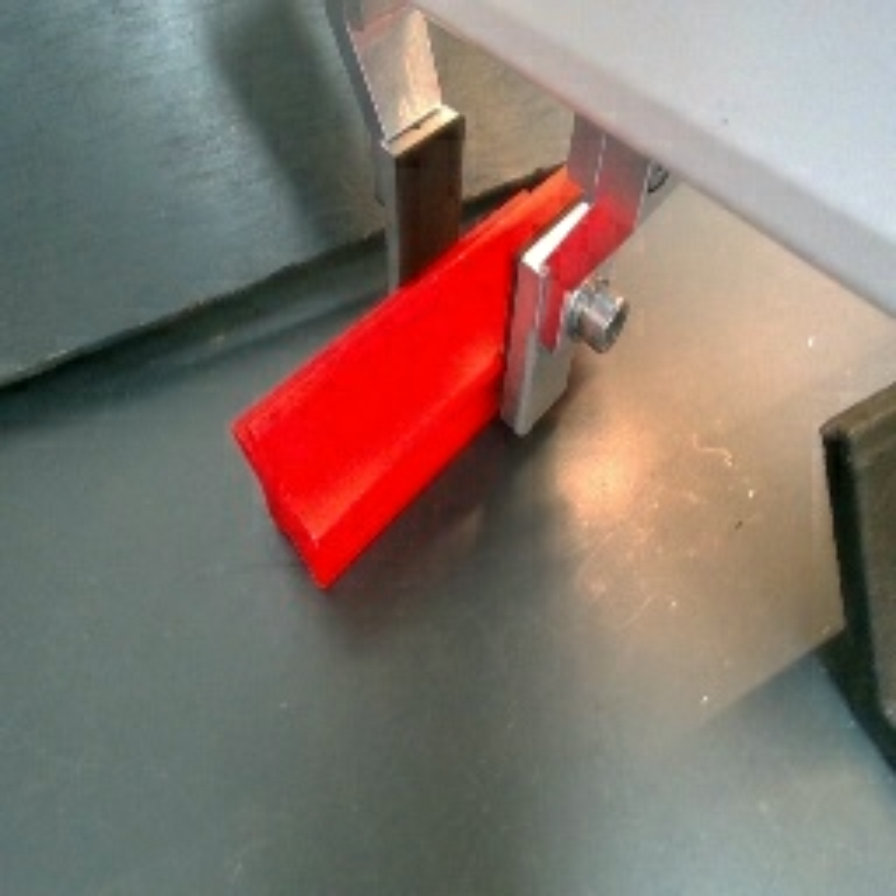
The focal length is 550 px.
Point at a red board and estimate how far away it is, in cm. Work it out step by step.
Pixel: (341, 446)
Edge pixels: (375, 312), (484, 421)
Size in the image = sqrt((484 - 375)^2 + (421 - 312)^2) = 154 px
Actual size ≈ 3.5 cm
Distance = focal length * actual size / size in the image = 550 * 3.5 / 154 = 12.5 cm
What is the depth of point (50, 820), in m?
0.104
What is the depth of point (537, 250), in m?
0.113
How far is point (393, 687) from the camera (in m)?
0.113
